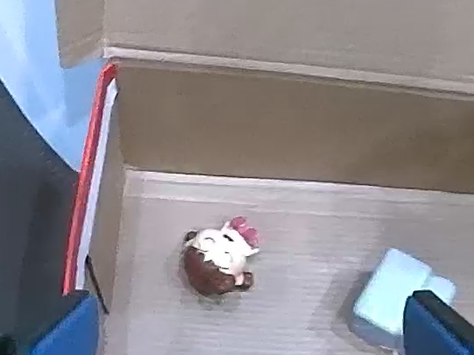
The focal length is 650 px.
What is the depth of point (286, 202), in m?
0.396
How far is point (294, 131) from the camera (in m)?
0.360
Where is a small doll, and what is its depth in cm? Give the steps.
Location: (214, 256)
Edges: (183, 266), (259, 249)
Size in the image = √((259 - 183)² + (266 - 249)²) = 78 px
True size ≈ 4.3 cm
Distance from the camera = focal length × true size / size in the image = 650 × 4.3 / 78 = 35.8 cm
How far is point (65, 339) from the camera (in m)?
0.119
